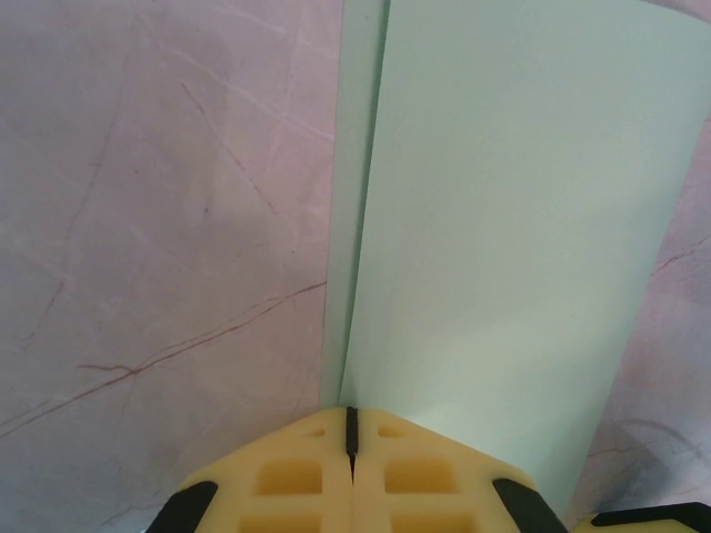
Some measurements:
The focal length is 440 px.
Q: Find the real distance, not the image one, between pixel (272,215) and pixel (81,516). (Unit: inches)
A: approx 2.4 inches
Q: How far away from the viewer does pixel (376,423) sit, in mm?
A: 81 millimeters from the camera.
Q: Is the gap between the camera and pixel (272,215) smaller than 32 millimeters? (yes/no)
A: No.
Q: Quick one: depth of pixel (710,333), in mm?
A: About 159 millimeters.
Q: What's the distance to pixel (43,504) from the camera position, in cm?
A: Looks like 7.0 centimeters.
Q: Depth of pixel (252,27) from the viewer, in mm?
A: It's 62 millimeters away.
